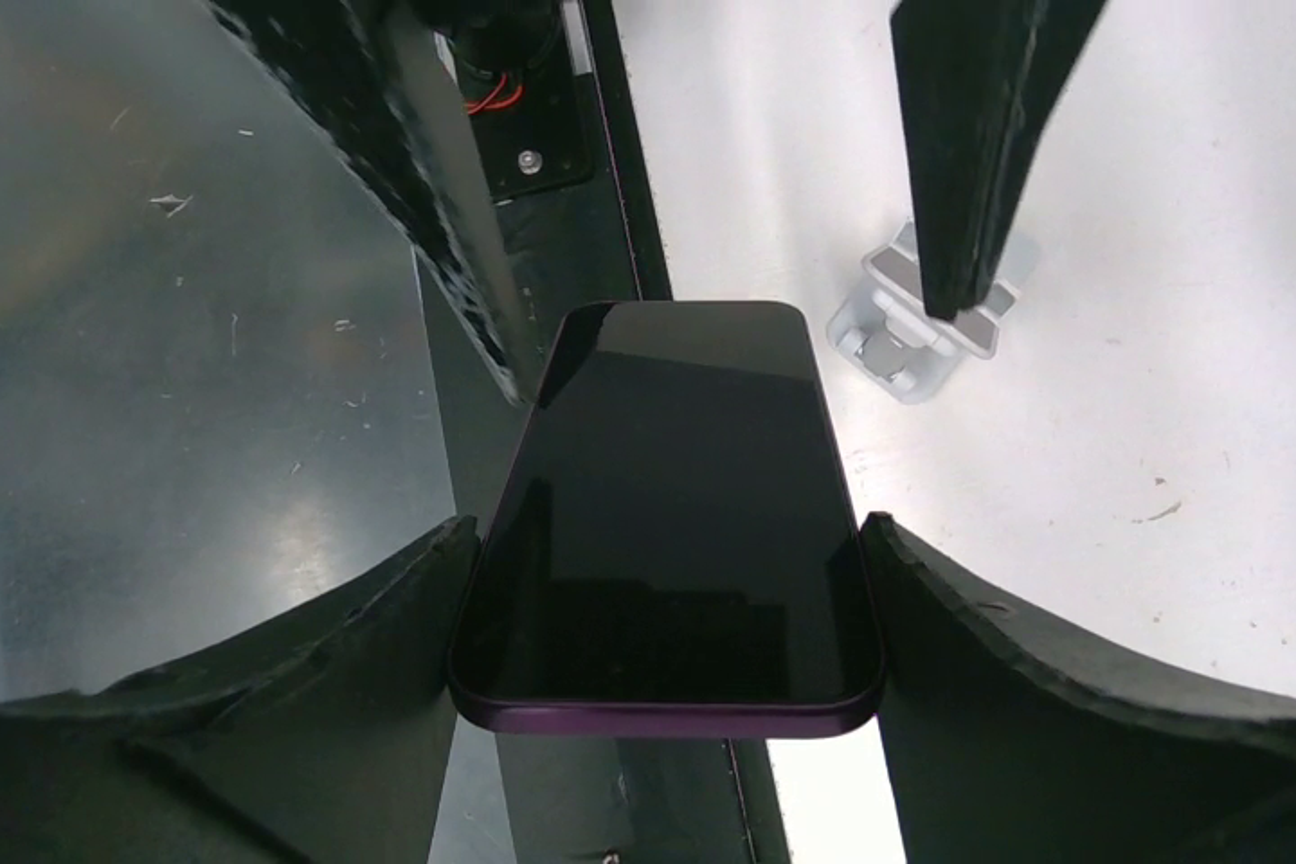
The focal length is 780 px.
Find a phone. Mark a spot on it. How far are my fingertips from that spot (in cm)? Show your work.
Where the fingertips would meet: at (670, 532), depth ≈ 14.9 cm
Phone: at (668, 620), depth ≈ 12.8 cm
Forward = object depth - fingertip depth = 12.8 - 14.9 = -2.1 cm
Right of the fingertips ≈ 0.0 cm
Down from the fingertips ≈ 1.2 cm
Distance = √(forward² + right² + down²) = √((-2.1)² + 0.0² + 1.2²) = 2.4 cm
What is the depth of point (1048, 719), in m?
0.072
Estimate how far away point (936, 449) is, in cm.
42.2
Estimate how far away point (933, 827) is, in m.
0.105
